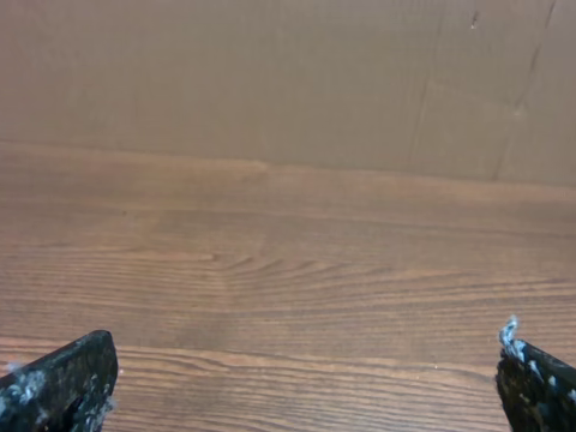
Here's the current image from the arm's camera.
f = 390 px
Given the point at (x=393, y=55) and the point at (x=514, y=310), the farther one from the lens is the point at (x=393, y=55).
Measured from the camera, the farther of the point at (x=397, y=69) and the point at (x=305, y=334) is the point at (x=397, y=69).
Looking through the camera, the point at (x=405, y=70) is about 0.544 m away.
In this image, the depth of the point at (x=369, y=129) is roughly 0.588 m.
